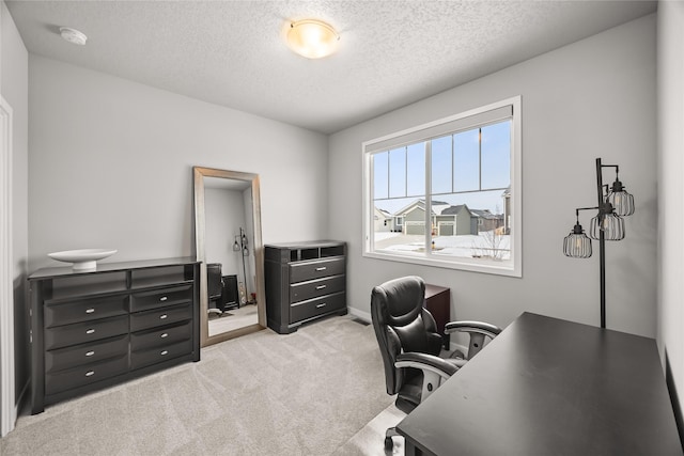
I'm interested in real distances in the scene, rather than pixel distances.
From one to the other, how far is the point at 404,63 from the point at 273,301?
3050mm

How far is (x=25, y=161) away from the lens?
7.59 ft

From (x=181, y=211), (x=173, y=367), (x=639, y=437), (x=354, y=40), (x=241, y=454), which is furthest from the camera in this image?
(x=181, y=211)

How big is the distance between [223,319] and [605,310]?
140 inches

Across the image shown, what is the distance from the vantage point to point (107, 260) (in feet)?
9.00

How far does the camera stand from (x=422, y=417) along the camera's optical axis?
944 mm

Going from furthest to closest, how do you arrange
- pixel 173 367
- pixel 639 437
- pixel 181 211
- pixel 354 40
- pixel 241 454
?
pixel 181 211 → pixel 173 367 → pixel 354 40 → pixel 241 454 → pixel 639 437

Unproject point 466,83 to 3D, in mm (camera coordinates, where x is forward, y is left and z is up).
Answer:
(2922, -1284, 1488)

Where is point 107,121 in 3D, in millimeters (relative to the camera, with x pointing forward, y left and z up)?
(2762, 2287, 1042)

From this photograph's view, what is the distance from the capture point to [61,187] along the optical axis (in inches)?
99.8

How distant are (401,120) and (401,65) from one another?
100 cm

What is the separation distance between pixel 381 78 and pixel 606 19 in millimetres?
1703

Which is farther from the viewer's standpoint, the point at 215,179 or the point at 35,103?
the point at 215,179

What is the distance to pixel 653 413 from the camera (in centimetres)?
98

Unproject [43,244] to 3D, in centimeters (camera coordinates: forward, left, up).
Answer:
(244, 258, -14)

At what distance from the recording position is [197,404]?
216 cm

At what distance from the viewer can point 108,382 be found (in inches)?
92.4

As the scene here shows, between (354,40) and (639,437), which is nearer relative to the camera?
(639,437)

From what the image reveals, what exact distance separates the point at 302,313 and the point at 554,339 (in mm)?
2717

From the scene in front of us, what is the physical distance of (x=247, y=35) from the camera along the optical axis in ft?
7.16

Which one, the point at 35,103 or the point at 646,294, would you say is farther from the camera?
the point at 35,103

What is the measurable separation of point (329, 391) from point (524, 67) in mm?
3267

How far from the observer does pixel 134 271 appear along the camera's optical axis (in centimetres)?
251
